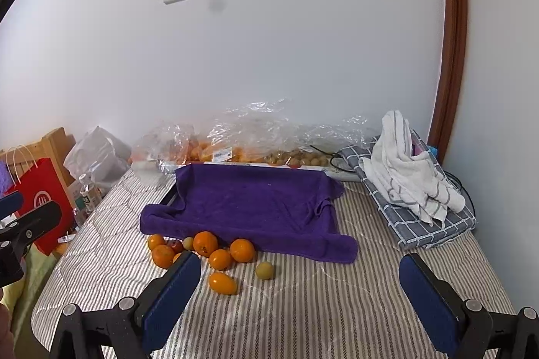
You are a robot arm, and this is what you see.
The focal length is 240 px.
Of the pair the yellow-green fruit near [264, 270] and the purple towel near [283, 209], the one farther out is the purple towel.
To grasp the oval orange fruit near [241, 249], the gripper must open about 39 mm.
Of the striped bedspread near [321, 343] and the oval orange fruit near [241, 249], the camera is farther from the oval orange fruit.
